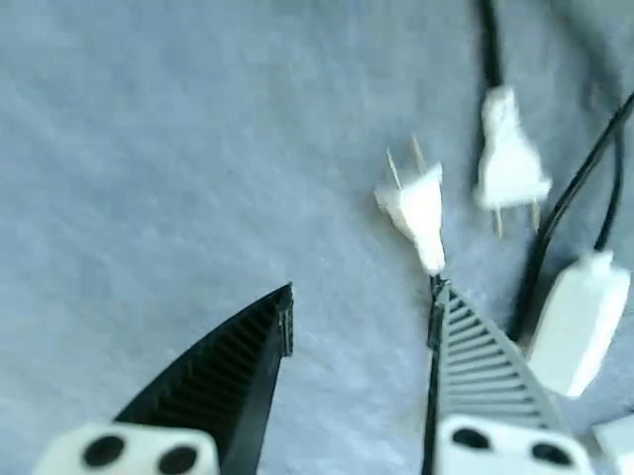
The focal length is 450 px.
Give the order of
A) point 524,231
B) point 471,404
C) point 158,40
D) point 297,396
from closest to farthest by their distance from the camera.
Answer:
1. point 471,404
2. point 158,40
3. point 524,231
4. point 297,396

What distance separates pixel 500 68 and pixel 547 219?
0.06m

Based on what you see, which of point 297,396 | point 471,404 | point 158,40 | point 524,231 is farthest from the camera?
point 297,396

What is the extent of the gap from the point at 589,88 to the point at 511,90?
2.7 cm

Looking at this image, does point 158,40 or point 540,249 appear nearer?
point 158,40

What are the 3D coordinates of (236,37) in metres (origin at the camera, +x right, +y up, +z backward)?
(-0.026, 0.066, -0.148)

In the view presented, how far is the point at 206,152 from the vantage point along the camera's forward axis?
16.3cm

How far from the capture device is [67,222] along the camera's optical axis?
17.5 centimetres

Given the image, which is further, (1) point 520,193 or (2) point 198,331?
(2) point 198,331

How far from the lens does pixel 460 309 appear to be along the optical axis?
0.390 ft

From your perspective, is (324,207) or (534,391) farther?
(324,207)

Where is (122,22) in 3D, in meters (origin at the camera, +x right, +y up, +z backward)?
(-0.063, 0.070, -0.146)

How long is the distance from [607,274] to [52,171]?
20.9cm

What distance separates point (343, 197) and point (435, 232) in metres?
0.04

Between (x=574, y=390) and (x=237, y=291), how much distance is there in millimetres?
140

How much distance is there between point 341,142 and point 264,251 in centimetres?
5.4

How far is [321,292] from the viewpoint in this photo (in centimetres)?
19.0

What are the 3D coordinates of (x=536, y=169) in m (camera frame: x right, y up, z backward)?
(0.077, 0.024, -0.157)

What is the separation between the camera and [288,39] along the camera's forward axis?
0.487 feet

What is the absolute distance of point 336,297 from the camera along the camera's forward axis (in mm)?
191

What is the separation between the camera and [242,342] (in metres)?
0.10

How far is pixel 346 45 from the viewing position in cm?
14.9

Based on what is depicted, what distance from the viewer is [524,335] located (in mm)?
200
